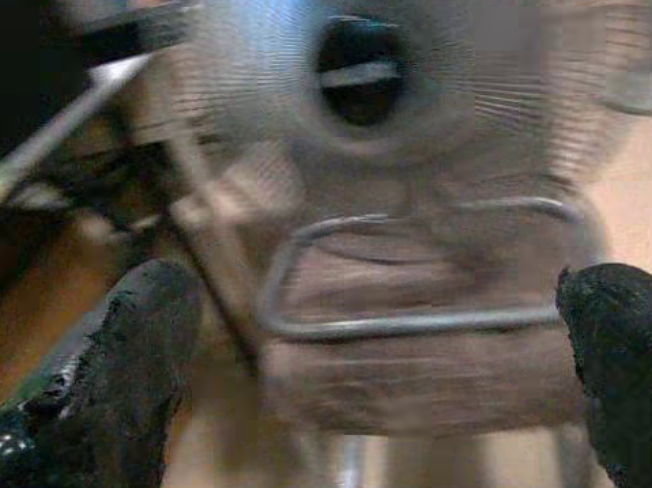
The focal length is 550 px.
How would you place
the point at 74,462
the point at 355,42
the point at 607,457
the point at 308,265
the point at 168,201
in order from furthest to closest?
the point at 168,201, the point at 308,265, the point at 355,42, the point at 607,457, the point at 74,462

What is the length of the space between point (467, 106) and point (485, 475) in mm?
584

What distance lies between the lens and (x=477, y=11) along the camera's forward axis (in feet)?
1.573

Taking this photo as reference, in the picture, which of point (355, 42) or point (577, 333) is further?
point (355, 42)

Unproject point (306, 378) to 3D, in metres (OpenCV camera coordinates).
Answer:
(-0.021, 0.155, 0.631)

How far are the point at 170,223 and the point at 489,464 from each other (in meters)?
0.631

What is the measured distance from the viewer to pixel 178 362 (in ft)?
0.295

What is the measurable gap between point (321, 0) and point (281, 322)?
362 millimetres

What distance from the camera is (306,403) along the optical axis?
64.8 centimetres

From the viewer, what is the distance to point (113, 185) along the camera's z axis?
0.879 m

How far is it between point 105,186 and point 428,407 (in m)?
0.596

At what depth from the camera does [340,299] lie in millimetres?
668

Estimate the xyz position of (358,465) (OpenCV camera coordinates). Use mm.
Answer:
(54, 362, 896)

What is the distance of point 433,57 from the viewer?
1.630 feet

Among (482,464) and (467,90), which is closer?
(467,90)

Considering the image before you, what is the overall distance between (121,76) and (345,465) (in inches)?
27.11

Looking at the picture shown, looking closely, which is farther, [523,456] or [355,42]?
[523,456]

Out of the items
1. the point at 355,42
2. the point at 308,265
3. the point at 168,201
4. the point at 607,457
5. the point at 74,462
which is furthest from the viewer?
the point at 168,201

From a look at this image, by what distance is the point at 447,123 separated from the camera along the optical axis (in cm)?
53.5

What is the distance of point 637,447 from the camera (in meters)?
0.075

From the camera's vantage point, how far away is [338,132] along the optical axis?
55.4 centimetres

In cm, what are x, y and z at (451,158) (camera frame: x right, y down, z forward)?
(13.5, -9.2, 58.8)

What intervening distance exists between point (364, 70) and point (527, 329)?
30.7 centimetres
